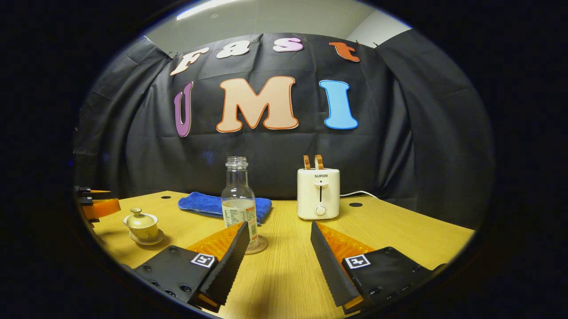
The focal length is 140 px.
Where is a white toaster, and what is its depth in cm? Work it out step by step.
Pixel: (318, 180)
Endpoints: (297, 194), (339, 194)
Span in the image = 339 − 297 = 42 px
Actual span ≈ 12.0 cm
Distance = focal length × actual span ÷ span in the image = 140 × 12.0 ÷ 42 = 40.0 cm
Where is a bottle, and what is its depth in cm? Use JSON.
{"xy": [237, 195], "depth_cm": 22.3}
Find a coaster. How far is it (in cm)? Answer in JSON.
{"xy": [263, 243], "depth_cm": 26.3}
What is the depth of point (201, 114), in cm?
63.0
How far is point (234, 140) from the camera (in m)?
0.628
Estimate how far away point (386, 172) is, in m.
0.576
